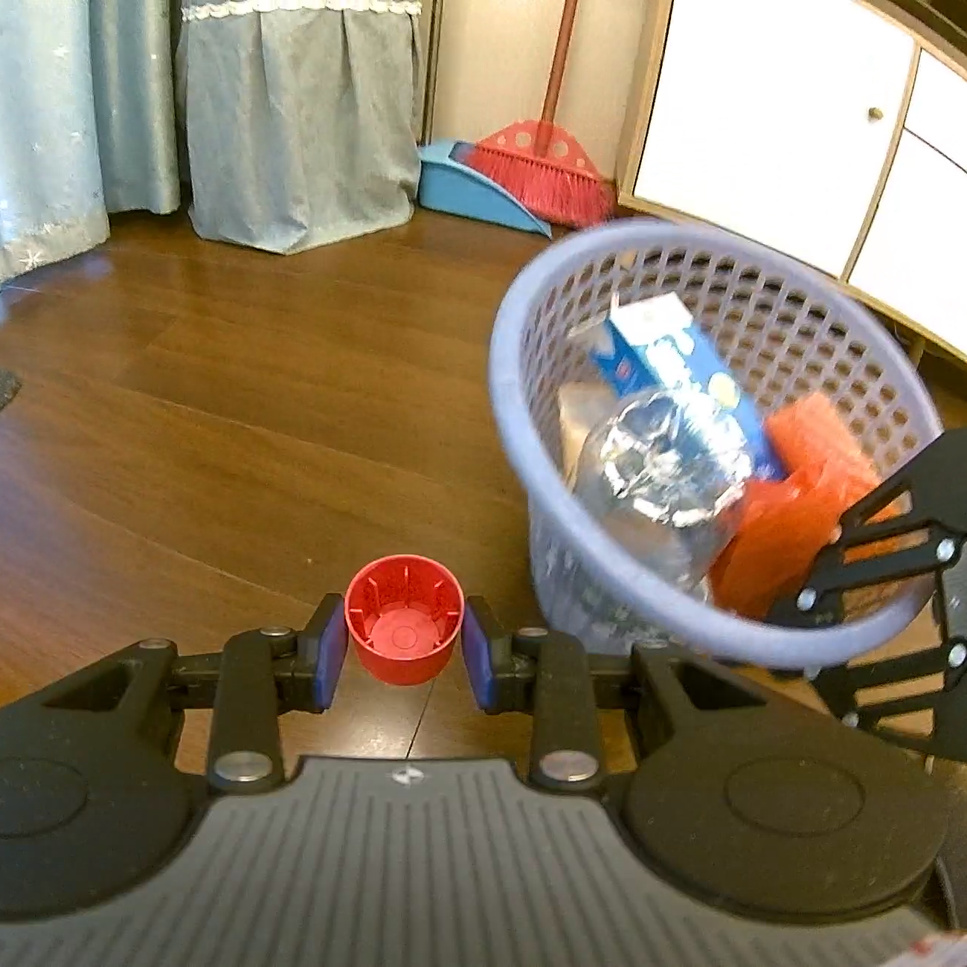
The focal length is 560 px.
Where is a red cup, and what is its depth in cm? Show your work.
Position in the image: (402, 605)
Edge pixels: (404, 555), (404, 684)
Apparent span = 684 - 555 = 129 px
Actual span ~ 3.9 cm
Depth = focal length * actual span / apparent span = 560 * 3.9 / 129 = 16.9 cm
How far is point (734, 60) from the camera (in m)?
0.500
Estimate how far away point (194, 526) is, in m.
0.415
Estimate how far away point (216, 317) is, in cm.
61.7
